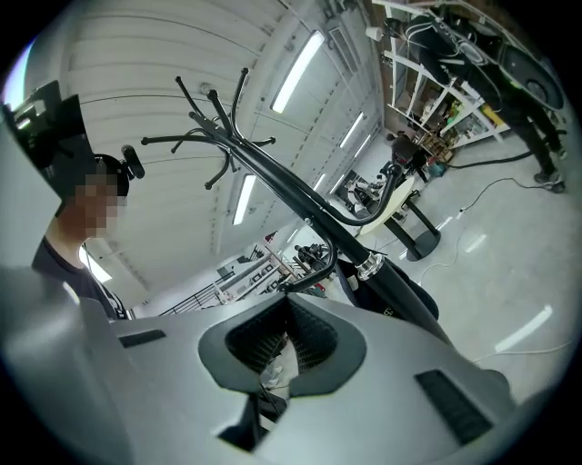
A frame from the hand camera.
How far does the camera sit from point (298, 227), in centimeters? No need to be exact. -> About 504 cm from the camera.
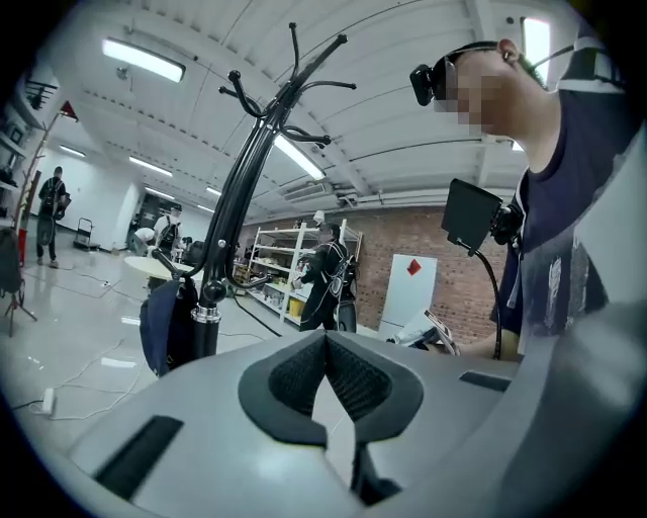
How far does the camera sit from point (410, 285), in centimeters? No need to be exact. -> About 154 cm from the camera.
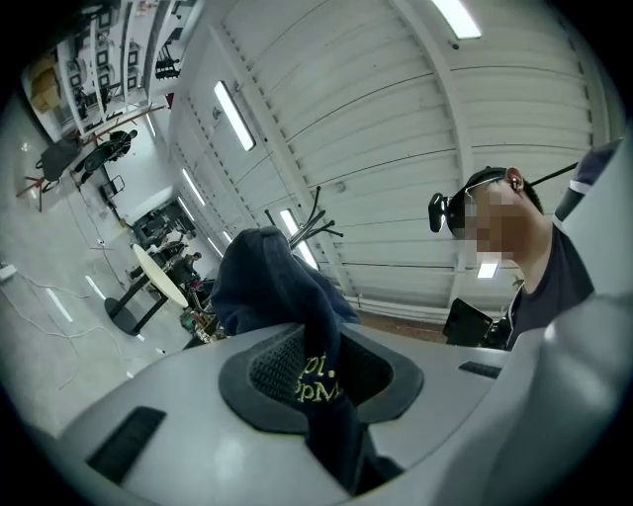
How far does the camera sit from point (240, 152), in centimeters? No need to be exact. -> About 220 cm from the camera.
